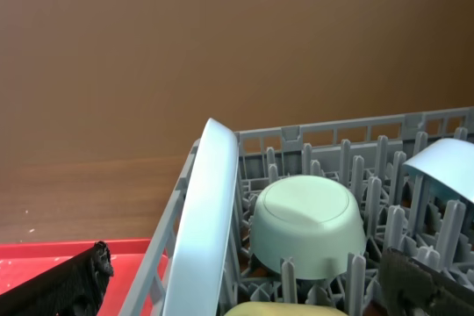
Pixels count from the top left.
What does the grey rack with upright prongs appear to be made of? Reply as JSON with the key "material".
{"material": "plastic"}

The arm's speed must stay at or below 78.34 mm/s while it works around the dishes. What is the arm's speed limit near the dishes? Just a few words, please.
78.34 mm/s

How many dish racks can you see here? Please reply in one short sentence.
There is one dish rack.

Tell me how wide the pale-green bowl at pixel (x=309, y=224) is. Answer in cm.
10.9

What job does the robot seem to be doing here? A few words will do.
Loading or unloading a dish rack

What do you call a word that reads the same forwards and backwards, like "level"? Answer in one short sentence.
Such a word is called a palindrome.

